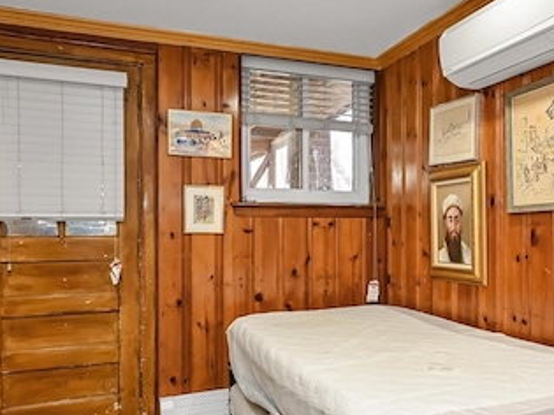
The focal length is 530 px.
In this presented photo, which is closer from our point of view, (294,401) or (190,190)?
(294,401)

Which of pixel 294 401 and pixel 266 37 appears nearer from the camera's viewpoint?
pixel 294 401

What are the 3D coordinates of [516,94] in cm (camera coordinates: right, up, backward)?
(109, 52, -230)

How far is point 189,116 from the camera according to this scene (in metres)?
3.34

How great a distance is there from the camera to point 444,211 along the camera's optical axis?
2.87 m

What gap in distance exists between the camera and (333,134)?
366 cm

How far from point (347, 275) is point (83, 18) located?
2.16 meters

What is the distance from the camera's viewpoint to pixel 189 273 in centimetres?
333

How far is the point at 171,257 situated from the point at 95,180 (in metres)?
0.60

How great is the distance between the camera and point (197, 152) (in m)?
3.35

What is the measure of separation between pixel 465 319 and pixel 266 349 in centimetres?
116

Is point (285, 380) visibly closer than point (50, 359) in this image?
Yes

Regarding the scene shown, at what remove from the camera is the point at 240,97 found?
3445 mm

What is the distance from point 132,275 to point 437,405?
2317 mm

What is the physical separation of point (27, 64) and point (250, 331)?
1.91 metres

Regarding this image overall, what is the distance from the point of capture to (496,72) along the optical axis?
7.49ft

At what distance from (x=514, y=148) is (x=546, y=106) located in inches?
9.8

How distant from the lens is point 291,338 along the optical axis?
2314 millimetres

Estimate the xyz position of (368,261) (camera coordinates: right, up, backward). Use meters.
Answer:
(0.64, -0.37, -3.62)

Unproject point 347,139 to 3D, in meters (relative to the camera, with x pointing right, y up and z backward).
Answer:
(0.50, 0.47, -3.70)

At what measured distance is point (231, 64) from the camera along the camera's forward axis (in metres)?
3.43
